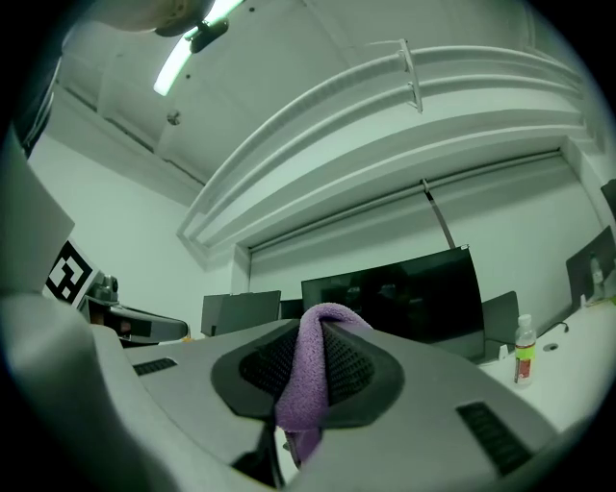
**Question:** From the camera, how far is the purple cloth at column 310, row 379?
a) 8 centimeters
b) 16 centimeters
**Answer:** a)

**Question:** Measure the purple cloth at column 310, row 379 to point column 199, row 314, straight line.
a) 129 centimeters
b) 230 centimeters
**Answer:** b)

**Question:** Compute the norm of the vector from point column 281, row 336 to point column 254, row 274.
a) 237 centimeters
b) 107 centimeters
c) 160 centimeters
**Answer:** c)

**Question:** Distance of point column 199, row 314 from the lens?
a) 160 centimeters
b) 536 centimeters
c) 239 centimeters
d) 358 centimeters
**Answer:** a)

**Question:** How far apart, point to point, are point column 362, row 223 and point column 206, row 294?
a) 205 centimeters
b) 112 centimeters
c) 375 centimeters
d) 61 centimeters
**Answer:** a)

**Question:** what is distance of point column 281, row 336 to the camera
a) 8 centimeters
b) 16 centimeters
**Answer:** a)

